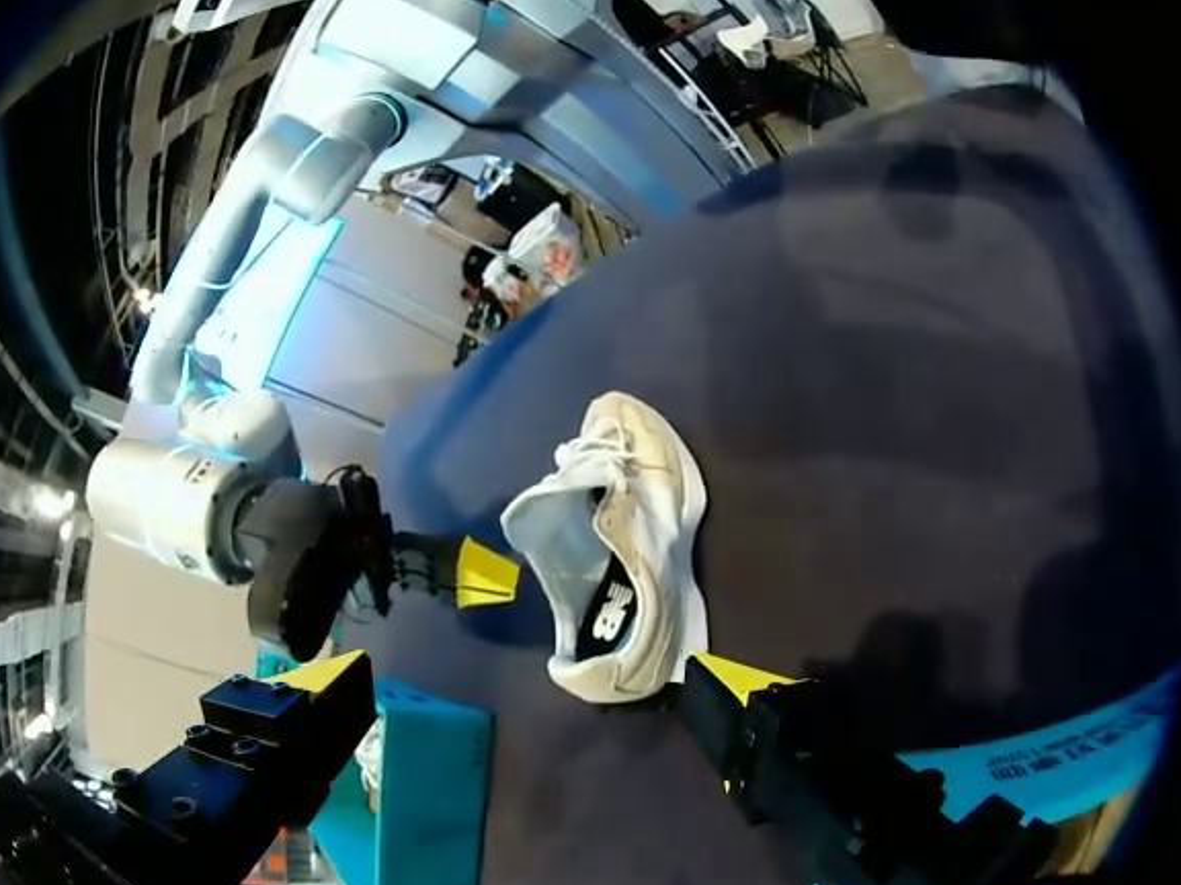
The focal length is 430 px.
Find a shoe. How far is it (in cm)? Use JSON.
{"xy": [603, 531], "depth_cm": 28.7}
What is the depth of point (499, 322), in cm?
261.6
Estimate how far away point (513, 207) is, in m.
2.29
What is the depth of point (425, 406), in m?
0.98
